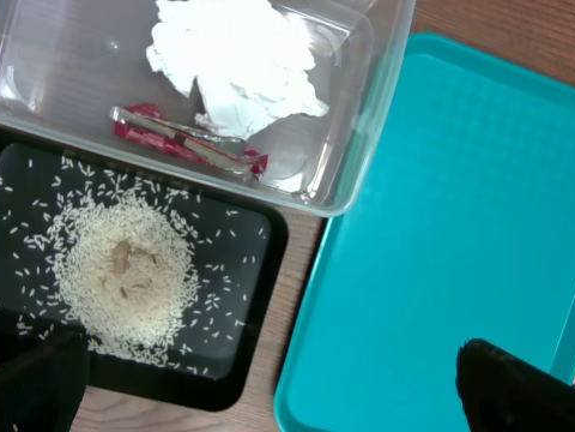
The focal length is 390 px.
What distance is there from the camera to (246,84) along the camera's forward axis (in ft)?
1.066

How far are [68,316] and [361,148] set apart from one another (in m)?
0.295

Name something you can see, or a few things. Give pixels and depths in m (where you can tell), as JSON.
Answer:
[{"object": "crumpled white napkin", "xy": [231, 60], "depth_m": 0.318}, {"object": "red-and-silver wrapper", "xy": [186, 139], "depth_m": 0.299}, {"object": "large teal tray", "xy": [466, 240], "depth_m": 0.400}, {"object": "clear tub", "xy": [369, 120]}]

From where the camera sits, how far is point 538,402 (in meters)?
0.069

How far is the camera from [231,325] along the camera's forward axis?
1.214 feet

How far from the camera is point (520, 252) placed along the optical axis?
1.345 ft

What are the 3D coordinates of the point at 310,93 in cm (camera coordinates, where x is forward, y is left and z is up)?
(34.9, -2.0, 11.0)

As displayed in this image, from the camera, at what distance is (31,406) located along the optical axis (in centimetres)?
7.3

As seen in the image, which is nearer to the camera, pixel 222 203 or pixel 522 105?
pixel 222 203

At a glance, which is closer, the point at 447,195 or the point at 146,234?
the point at 146,234

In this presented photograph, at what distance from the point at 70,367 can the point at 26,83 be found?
329mm

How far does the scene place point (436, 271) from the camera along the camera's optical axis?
397 mm

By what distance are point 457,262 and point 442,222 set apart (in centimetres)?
4.4

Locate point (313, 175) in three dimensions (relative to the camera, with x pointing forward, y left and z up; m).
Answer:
(0.367, -0.024, 0.038)

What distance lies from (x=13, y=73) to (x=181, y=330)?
268 mm

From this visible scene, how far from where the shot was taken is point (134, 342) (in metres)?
0.357

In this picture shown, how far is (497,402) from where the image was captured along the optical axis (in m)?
0.081
